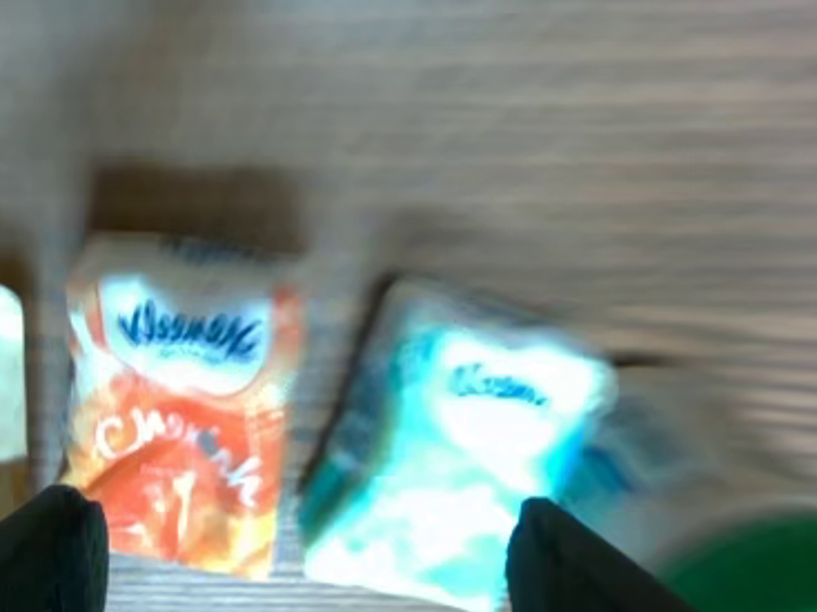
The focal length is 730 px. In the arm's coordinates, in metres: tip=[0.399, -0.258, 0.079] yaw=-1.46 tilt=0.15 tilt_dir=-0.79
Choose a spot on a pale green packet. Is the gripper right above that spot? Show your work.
Pale green packet: pixel (479, 390)
Where the gripper would land: (264, 344)
Gap right in the image ~ 0.046 m
Gap up in the image ~ -0.013 m
Image right, in the arm's axes = (cos(yaw), sin(yaw)) = (cos(-1.46), sin(-1.46)) = (0.111, -0.994)
Image up, in the arm's axes = (-sin(yaw), cos(yaw)) = (0.994, 0.111)
Move = gap right * image right + gap up * image up = 0.046 * (0.111, -0.994) + (-0.013) * (0.994, 0.111) = (-0.008, -0.047) m
New position = tip + move = (0.399, -0.258) + (-0.008, -0.047) = (0.391, -0.305) m
Length of the move = sqrt((-0.008)**2 + (-0.047)**2) = 0.048 m
Lined up (within 0.02 m)? 0.048 >= 0.02, so no
